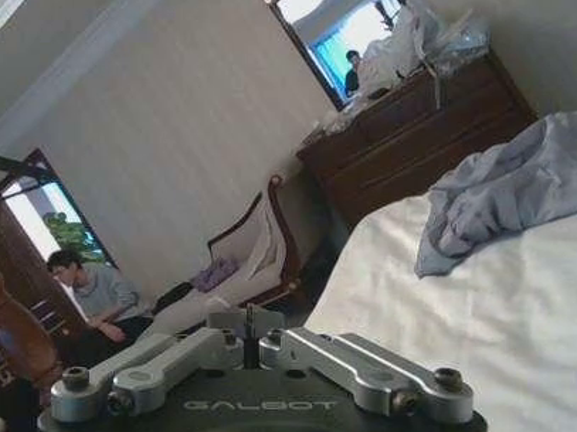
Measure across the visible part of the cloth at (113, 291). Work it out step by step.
True span ≈ 45.3 cm
Opposite edges: (74, 290), (138, 293)
Span in pixels = sqrt((138 - 74)^2 + (293 - 290)^2) = 64 px
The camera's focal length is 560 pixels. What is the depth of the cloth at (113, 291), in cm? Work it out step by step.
Depth = focal length * true span / span in pixels = 560 * 45.3 / 64 = 396.4 cm
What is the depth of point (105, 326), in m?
3.900
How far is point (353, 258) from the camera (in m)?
1.468
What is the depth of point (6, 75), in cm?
403.6
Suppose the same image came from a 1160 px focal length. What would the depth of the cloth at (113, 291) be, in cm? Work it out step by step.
Depth = focal length * true span / span in pixels = 1160 * 45.3 / 64 = 821.1 cm
